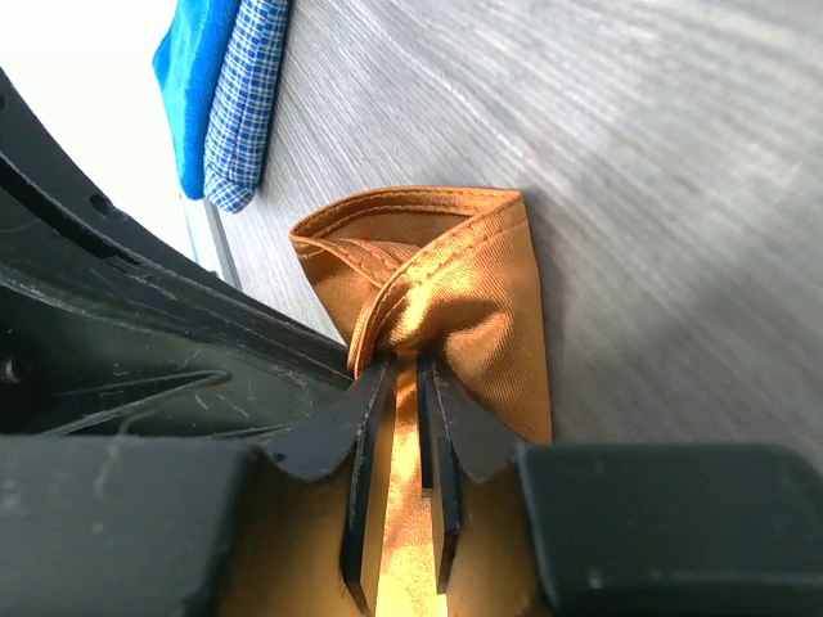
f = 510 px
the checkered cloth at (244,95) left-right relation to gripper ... Left.
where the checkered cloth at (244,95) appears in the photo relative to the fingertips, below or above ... Above.
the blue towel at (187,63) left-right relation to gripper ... Left.
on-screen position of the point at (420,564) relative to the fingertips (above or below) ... Below.
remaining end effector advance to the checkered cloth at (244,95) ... 180 mm.
